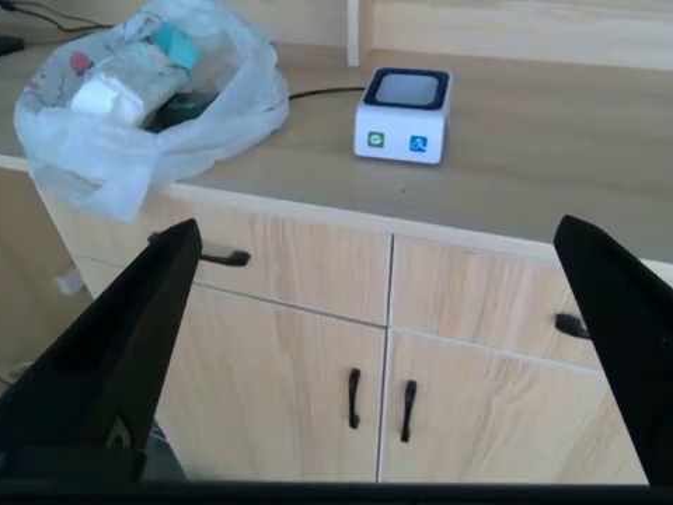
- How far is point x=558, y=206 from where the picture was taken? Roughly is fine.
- 42 centimetres
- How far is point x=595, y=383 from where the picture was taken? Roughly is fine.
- 49 centimetres
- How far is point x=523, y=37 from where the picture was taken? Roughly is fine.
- 72 centimetres
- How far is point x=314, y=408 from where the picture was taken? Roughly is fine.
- 71 centimetres
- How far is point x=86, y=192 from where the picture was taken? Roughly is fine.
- 47 centimetres
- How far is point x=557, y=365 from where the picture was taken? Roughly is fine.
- 49 centimetres
